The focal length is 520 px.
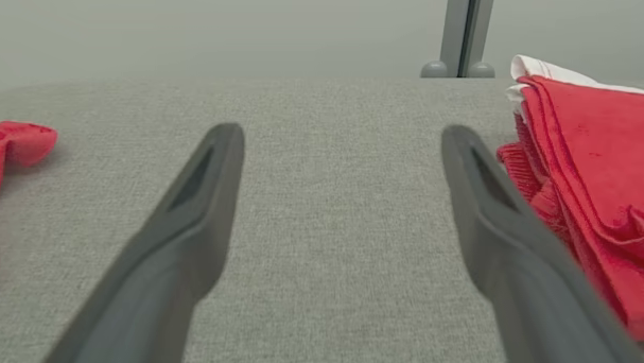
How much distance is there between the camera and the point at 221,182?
0.089m

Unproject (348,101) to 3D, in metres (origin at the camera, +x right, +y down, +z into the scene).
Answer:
(0.021, -0.064, 0.417)

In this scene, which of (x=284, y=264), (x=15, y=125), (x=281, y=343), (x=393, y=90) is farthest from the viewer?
(x=393, y=90)

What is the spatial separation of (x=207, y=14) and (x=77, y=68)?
220 mm

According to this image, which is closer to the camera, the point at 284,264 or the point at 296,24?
the point at 284,264

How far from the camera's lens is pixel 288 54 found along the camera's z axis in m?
0.752

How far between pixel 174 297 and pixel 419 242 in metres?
0.219

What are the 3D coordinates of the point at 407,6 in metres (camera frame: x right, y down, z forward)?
(0.120, -0.243, 0.698)

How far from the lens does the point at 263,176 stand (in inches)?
13.09

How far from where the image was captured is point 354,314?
250 millimetres

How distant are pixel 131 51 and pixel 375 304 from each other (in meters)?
0.643

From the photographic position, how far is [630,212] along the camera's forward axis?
228 mm

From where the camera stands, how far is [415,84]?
1.450 ft

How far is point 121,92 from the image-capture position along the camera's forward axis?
44.6 centimetres

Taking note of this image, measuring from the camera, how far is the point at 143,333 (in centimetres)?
7.0

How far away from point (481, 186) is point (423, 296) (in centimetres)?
17.7

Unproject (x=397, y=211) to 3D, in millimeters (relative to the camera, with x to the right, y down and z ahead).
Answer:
(43, 17, 302)

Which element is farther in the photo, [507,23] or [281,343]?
[507,23]

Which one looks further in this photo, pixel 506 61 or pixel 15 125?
pixel 506 61

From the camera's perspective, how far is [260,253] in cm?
28.1

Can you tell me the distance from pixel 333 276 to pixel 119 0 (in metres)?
0.608

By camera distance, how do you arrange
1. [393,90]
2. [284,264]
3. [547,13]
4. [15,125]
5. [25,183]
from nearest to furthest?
[284,264]
[25,183]
[15,125]
[393,90]
[547,13]

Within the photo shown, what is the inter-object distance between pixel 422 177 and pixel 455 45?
1.547 feet
